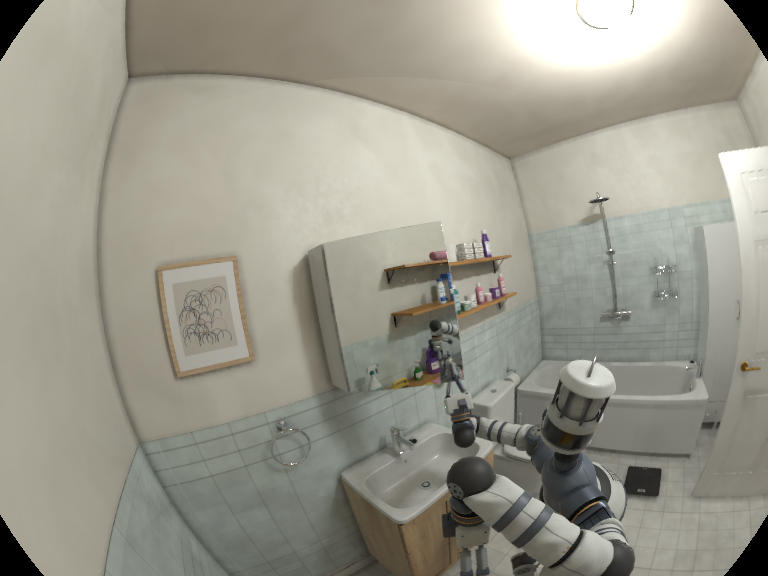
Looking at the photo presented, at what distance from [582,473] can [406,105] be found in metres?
1.923

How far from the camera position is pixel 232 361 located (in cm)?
81.3

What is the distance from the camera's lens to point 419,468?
1.126 metres

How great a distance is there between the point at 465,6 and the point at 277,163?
3.501ft

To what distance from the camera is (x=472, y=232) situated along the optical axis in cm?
178.2

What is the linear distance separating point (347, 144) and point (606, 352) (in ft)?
9.084

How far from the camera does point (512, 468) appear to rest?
1.364 metres

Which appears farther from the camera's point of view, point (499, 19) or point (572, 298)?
point (572, 298)

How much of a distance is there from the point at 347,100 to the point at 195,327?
1.330 meters

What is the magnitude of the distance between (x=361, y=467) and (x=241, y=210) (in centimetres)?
120.5

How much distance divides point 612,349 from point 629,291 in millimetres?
577

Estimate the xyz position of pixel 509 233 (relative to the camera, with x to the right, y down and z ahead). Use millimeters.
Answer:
(1111, -483, 2170)

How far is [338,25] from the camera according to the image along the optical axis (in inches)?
28.04

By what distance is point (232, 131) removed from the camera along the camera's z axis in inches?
33.64

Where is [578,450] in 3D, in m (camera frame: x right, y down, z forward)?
(0.446, 0.372, 0.422)

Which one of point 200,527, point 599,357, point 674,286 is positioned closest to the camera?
point 200,527

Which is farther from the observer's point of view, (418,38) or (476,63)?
(476,63)

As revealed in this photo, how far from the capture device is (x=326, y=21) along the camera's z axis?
26.64 inches

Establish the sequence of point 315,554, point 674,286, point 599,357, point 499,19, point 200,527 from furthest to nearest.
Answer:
point 599,357 → point 674,286 → point 315,554 → point 499,19 → point 200,527

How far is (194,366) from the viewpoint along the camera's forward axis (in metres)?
0.726

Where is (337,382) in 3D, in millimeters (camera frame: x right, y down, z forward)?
(-186, 377, 1017)

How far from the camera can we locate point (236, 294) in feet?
2.776

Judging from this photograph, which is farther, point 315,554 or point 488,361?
point 488,361
